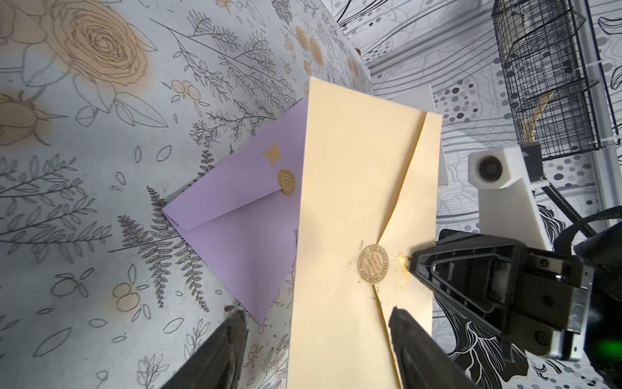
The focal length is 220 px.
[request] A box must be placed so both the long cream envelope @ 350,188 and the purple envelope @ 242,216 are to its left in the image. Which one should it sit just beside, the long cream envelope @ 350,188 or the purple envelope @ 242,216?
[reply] the long cream envelope
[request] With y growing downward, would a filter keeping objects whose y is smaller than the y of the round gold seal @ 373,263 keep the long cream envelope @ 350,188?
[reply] yes
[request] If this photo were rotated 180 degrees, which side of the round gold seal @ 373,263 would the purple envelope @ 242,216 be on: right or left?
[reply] right
